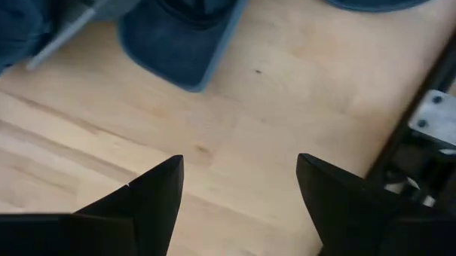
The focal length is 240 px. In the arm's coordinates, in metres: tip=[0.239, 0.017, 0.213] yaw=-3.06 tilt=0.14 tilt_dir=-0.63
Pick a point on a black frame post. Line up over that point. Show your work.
Black frame post: at (404, 123)
Going straight down, the gripper lands at: (242, 92)
Error right in the image ≈ 0.208 m
Error up in the image ≈ -0.036 m
Image right, in the arm's axes = (cos(yaw), sin(yaw)) = (cos(-3.06), sin(-3.06)) = (-0.997, -0.082)
Image up, in the arm's axes = (-sin(yaw), cos(yaw)) = (0.082, -0.997)
Move = error right × image right + error up × image up = 0.208 × (-0.997, -0.082) + (-0.036) × (0.082, -0.997) = (-0.210, 0.019) m
Target = tip + move = (0.239, 0.017) + (-0.210, 0.019) = (0.029, 0.036) m
Distance to move = √((-0.210)² + 0.019²) = 0.211 m
Lined up already (within 0.02 m)? 0.211 ≥ 0.02, so no
